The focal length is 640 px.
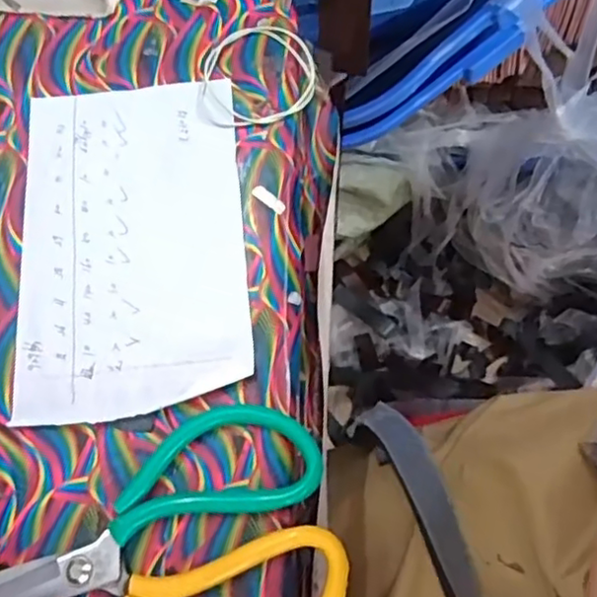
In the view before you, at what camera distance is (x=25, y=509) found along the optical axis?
0.325 m

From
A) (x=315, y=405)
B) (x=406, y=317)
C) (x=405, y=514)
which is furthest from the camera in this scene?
(x=406, y=317)

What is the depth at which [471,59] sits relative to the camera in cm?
63.4

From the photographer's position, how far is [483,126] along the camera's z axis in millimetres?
924

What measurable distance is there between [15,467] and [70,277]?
0.334ft

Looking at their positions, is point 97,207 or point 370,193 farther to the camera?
point 370,193

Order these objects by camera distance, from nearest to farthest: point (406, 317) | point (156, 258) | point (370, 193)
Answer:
point (156, 258)
point (370, 193)
point (406, 317)

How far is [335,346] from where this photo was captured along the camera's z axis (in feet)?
3.355

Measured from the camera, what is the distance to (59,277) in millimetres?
360

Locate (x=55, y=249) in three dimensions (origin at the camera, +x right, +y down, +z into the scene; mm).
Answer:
(-139, -29, 365)

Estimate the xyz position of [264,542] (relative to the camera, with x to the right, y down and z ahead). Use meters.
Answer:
(-0.016, 0.112, 0.308)

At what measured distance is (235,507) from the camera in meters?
0.314

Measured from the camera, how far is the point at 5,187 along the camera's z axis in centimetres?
37.5

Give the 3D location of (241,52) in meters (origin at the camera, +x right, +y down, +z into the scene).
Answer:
(-0.037, -0.160, 0.402)

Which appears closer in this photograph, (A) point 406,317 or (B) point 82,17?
(B) point 82,17

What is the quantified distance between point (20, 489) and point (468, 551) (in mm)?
277

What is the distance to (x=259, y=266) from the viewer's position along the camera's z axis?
357 mm

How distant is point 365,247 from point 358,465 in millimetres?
616

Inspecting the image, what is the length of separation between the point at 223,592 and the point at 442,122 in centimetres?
76.8

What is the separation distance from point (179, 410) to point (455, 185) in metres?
0.718

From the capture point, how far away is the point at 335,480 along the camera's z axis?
0.497 m

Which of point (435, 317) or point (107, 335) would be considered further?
point (435, 317)

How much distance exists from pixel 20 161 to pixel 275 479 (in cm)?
24.0
